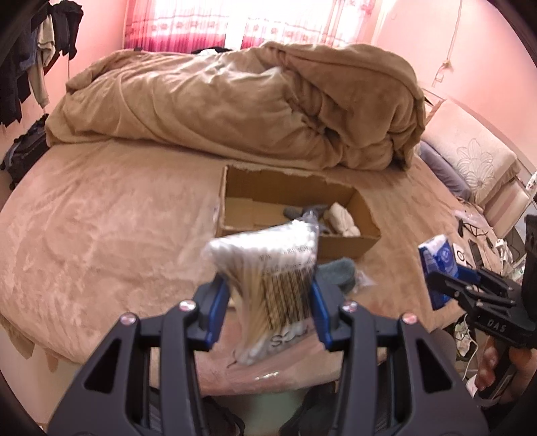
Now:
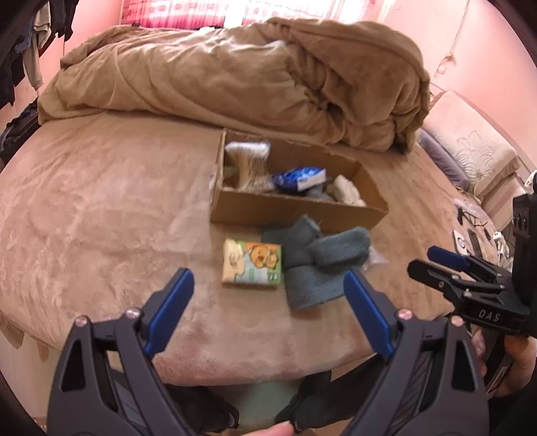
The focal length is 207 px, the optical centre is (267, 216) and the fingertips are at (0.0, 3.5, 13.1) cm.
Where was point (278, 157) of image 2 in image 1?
[277, 189]
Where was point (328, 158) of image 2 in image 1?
[324, 187]
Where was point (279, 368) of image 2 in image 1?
[276, 381]
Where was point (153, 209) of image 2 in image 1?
[163, 241]
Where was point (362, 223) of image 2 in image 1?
[352, 252]
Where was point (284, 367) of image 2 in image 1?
[281, 380]
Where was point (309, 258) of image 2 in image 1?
[303, 285]
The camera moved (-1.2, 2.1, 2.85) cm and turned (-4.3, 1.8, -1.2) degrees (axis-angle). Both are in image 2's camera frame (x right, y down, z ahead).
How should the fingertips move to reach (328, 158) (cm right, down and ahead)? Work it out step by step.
In image 1: (324, 187)
Lens distortion: too large to triangulate
Estimated depth ≈ 33.5 cm
Right of the camera ≈ 10.5 cm
Down from the camera ≈ -10.1 cm
From the fingertips = (right, down, depth) - fingertips = (10.5, -10.1, 33.5) - (0.0, 3.5, 13.1) = (10.5, -13.6, 20.4) cm
Would the fingertips close on that exact spot? no
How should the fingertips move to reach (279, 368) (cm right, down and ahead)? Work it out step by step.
In image 1: (276, 381)
Lens distortion: large, but it mostly cancels out here
Corrected for the turn = (276, 381) rotated by (4.3, -1.8, 1.2) degrees = (266, 357)
Shift in x = 266 - 279 = -13 px
Pixels from centre = 266 - 267 = -1 px
Depth = (focal length · move right - pixels from centre · move ahead) / shift = (207 · (-1.2) - (-1) · 2.85) / (-13) = (-248.4 - (-2.85)) / (-13) = -245.55 / (-13) = 18.9 cm
Right of the camera ≈ 1.3 cm
Down from the camera ≈ 17.4 cm
From the fingertips = (right, down, depth) - fingertips = (1.3, 17.4, 18.9) - (0.0, 3.5, 13.1) = (1.3, 13.9, 5.8) cm
Would the fingertips close on that exact spot? no
